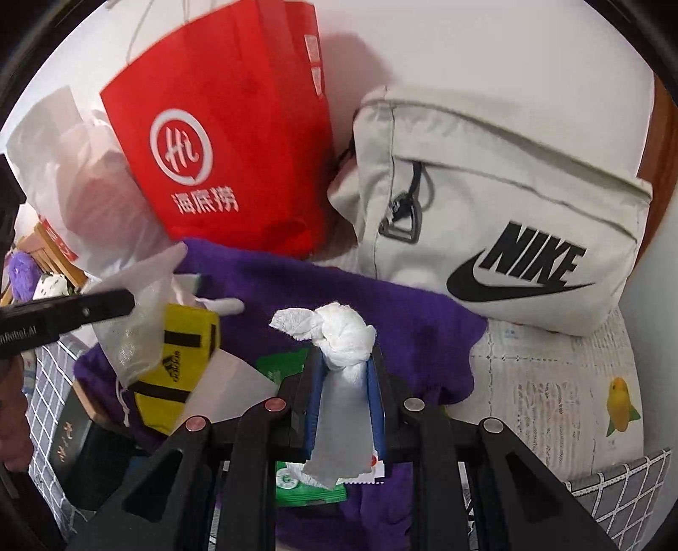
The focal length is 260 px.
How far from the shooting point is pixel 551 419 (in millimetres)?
150

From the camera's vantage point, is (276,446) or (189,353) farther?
(189,353)

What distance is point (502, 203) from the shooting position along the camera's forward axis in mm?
155

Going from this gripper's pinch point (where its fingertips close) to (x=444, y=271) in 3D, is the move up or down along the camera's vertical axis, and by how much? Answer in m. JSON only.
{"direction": "up", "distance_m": 0.049}

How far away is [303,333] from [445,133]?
16.6cm

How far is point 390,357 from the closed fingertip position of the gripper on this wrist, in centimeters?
8.6

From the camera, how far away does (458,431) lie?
0.225 ft

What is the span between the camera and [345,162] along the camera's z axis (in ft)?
0.825

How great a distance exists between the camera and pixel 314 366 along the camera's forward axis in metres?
0.103

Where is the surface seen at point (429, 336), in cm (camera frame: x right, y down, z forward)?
(6.4, 3.6, 18.8)

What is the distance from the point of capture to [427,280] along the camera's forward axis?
20.6 cm

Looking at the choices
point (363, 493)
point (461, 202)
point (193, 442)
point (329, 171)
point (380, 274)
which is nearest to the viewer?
point (193, 442)

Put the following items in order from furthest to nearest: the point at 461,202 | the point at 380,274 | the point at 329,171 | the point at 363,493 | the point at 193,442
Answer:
the point at 329,171
the point at 380,274
the point at 461,202
the point at 363,493
the point at 193,442

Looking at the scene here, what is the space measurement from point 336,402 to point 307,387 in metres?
0.028

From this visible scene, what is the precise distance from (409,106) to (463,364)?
0.198 m

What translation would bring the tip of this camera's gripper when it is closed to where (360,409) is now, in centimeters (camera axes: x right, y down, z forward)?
(0.6, 1.7, -2.2)

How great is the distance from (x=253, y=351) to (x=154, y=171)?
227 mm

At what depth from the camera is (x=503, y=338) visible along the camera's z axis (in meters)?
0.207

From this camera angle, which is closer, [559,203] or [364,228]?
[559,203]

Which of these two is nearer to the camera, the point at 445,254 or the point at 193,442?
the point at 193,442

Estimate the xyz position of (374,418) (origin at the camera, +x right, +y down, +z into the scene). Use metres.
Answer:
(0.010, 0.045, 0.082)

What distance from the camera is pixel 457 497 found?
0.041 metres

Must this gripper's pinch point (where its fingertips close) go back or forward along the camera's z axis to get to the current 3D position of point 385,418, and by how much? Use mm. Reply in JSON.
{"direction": "back", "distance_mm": 54}

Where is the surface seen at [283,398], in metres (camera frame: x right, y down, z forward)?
(-0.021, 0.038, 0.083)

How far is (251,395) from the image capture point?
15.9 centimetres

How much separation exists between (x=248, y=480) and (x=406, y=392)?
2.50 inches

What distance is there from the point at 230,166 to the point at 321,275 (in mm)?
131
